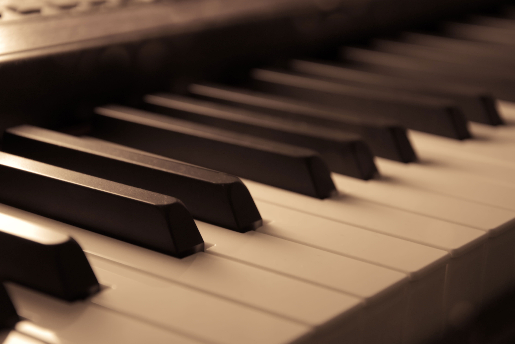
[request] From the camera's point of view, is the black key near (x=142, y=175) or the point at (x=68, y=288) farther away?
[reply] black key near (x=142, y=175)
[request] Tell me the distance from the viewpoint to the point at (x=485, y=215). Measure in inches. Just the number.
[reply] 10.0
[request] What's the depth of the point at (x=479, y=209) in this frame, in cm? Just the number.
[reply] 25.9
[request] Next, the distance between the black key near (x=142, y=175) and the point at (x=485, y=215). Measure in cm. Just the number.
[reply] 9.2
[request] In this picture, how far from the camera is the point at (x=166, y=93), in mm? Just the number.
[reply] 331
